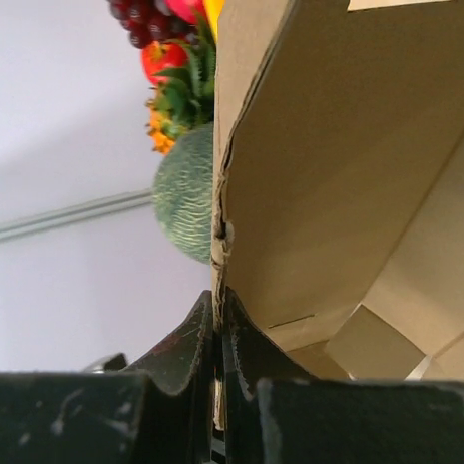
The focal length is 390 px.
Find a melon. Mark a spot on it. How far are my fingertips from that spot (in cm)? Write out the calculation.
Where the fingertips would meet: pixel (220, 297), depth ≈ 14.9 cm
Melon: pixel (182, 187), depth ≈ 28.8 cm
Forward = object depth − fingertip depth = 28.8 − 14.9 = 13.9 cm
Right of the fingertips ≈ -3.1 cm
Down from the fingertips ≈ -6.1 cm
Distance = √(forward² + right² + down²) = √(13.9² + (-3.1)² + (-6.1)²) = 15.5 cm
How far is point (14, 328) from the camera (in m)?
0.800
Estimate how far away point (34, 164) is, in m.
0.723
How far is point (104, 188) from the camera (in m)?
0.862
